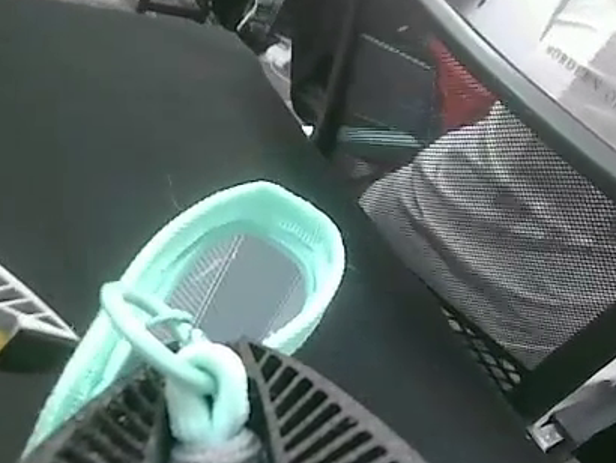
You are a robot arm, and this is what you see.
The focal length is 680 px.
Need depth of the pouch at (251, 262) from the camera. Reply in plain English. The distance between the camera and the pouch at (251, 262) comes out to 16.4 centimeters.
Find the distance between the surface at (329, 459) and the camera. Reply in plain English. Judging by eye, the surface at (329, 459) is 9.5 centimeters from the camera.
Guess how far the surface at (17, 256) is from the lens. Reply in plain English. Measured from the camera, the surface at (17, 256) is 39.8 centimeters away.
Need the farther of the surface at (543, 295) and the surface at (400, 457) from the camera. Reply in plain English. Given the surface at (543, 295) and the surface at (400, 457), the farther one from the lens is the surface at (543, 295).
